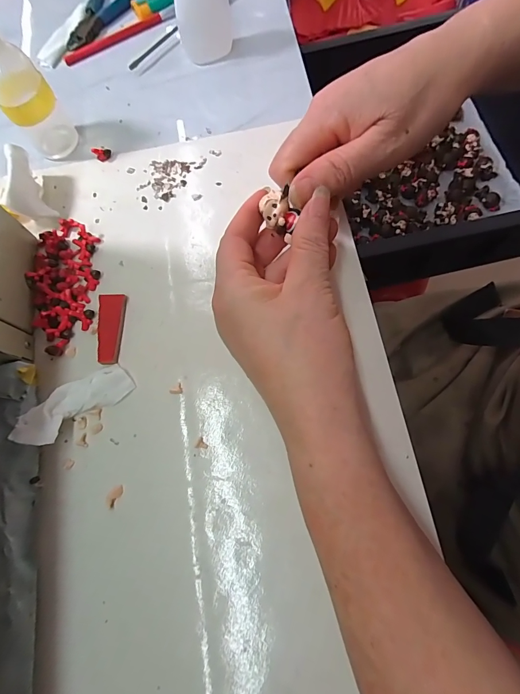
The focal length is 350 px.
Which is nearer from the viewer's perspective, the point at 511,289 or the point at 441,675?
the point at 441,675

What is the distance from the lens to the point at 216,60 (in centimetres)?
31.5

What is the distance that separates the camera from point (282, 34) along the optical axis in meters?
0.320

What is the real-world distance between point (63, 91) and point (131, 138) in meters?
0.088

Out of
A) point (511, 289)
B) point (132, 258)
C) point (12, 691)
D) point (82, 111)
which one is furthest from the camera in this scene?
point (511, 289)

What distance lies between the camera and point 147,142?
294 mm

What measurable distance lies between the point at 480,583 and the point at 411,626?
23.8 cm

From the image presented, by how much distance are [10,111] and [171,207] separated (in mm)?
129

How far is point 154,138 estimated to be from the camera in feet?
0.966

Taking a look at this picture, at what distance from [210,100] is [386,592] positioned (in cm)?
36.4

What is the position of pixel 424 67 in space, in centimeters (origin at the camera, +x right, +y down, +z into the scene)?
(8.5, -14.4, 18.1)

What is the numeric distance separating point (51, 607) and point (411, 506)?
0.678 feet

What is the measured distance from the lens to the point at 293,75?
0.307m

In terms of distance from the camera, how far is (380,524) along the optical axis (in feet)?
0.464

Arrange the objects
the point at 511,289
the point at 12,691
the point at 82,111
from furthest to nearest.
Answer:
the point at 511,289 > the point at 82,111 > the point at 12,691

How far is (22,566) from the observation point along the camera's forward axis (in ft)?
0.640

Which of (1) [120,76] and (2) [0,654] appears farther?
(1) [120,76]

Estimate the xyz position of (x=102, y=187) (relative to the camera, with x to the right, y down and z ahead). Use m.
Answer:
(-0.127, -0.129, 0.283)

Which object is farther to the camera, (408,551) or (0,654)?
(0,654)

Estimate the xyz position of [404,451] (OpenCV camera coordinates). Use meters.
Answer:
(0.086, 0.062, 0.209)

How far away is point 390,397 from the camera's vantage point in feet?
0.724

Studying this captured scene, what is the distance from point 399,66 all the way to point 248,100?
161 mm

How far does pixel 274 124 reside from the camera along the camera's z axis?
291 millimetres
